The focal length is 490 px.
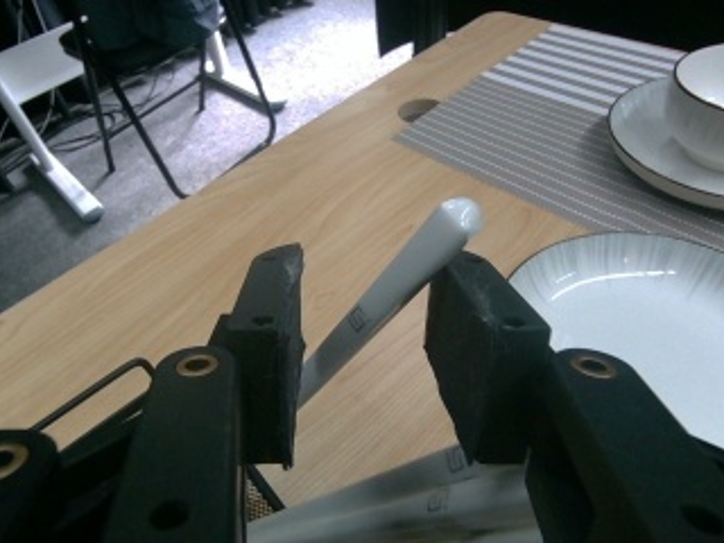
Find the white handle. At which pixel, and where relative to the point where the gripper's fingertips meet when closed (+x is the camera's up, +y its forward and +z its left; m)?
(397, 290), offset (0.004, -0.018, -0.007)

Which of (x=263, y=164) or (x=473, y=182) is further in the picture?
(x=263, y=164)

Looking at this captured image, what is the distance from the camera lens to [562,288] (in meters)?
0.334

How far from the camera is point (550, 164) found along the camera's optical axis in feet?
1.474

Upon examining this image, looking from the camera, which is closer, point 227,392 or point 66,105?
point 227,392

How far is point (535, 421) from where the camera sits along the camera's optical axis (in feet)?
0.253

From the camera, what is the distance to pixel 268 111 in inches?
62.03

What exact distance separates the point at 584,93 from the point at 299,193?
0.312m

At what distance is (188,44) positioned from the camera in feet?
3.732

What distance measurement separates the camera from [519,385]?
3.05 inches

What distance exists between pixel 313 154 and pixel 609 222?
0.885ft

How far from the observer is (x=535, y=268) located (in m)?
0.327

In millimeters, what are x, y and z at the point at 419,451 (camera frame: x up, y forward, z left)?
(-104, 288, -33)

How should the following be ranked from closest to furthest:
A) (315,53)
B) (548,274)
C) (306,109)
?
(548,274) < (306,109) < (315,53)

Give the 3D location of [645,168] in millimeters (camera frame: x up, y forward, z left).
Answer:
(78, 388, -213)

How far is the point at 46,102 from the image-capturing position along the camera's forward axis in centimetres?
173.3

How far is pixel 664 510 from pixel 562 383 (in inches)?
0.82

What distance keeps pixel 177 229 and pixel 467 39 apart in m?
0.431
